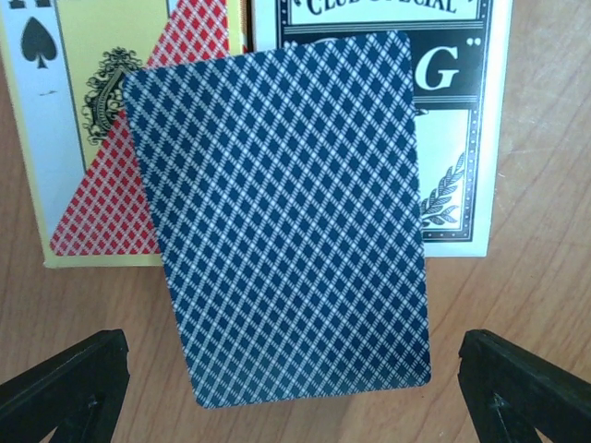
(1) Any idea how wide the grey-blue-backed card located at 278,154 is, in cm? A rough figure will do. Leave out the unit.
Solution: 6
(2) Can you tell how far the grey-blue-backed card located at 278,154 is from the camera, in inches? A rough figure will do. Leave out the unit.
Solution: 3
